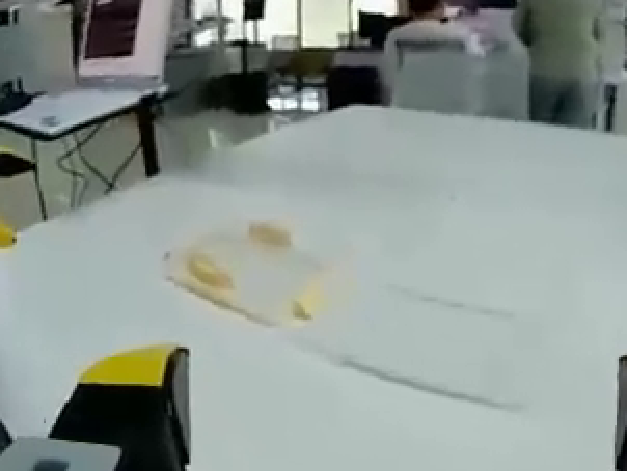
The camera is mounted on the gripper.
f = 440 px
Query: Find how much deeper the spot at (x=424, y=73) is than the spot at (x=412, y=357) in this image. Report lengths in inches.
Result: 45.4 inches
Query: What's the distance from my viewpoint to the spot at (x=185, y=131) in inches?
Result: 187.1 inches
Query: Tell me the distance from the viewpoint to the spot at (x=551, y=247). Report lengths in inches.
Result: 18.3 inches
